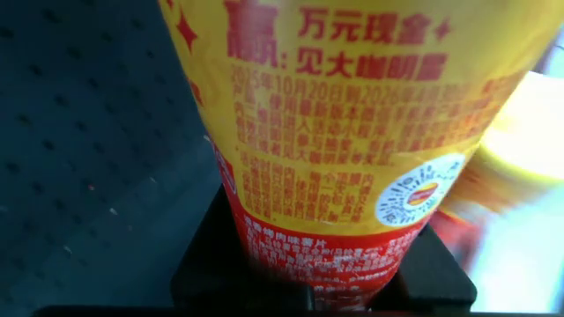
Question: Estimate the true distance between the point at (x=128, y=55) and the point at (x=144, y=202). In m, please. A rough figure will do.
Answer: 0.16 m.

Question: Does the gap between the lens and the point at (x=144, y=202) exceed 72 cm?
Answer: Nope.

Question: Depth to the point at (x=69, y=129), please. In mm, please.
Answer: 211 mm.

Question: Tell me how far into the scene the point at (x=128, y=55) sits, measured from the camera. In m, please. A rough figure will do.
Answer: 0.22 m.

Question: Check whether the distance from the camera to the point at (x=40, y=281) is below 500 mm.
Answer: Yep.

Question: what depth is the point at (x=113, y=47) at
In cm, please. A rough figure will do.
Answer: 21 cm.

